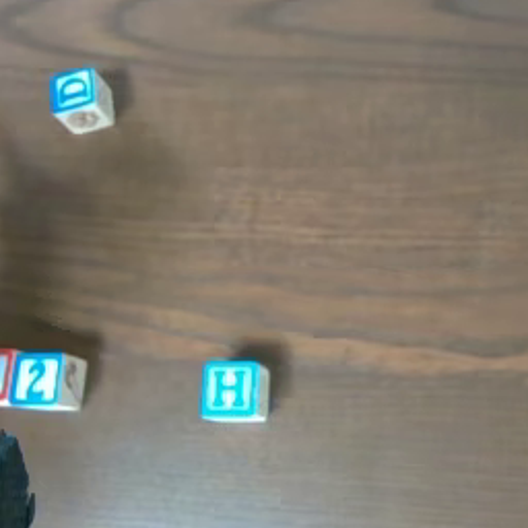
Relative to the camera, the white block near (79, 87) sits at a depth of 437 millimeters.
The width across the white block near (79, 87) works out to 39 millimeters.
